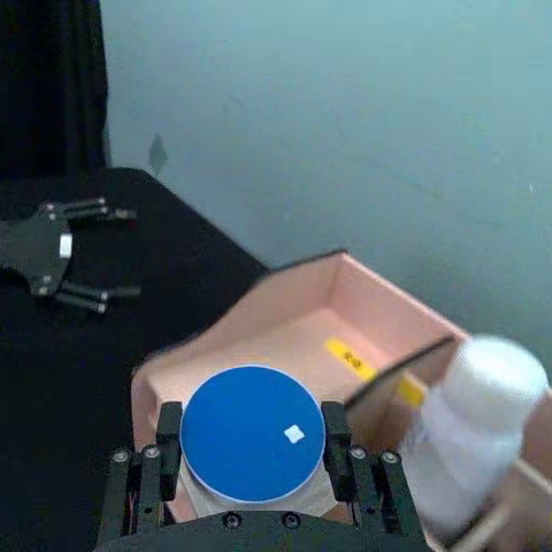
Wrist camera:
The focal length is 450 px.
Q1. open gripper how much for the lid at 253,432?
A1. 4.7 centimetres

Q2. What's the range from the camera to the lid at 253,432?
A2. 14.8 centimetres

